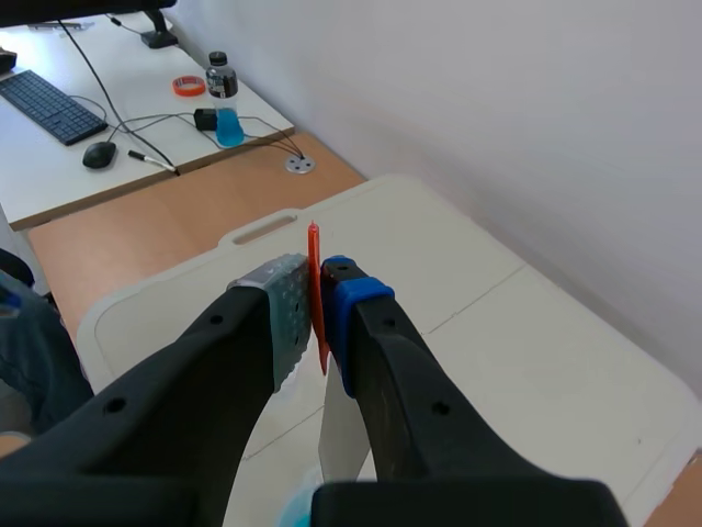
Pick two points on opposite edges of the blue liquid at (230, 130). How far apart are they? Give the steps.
Actual size ≈ 9.3 cm
Edges: (230, 109), (230, 146)
Size in the image = 146 − 109 = 37 px
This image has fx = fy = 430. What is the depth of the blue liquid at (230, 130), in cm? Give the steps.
Distance = focal length × actual size ÷ size in the image = 430 × 9.3 ÷ 37 = 108.1 cm
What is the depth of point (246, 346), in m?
0.092
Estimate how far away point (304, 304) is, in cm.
12.6
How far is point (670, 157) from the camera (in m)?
0.531
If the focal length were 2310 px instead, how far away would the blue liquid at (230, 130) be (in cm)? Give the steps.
Distance = focal length × actual size ÷ size in the image = 2310 × 9.3 ÷ 37 = 580.6 cm
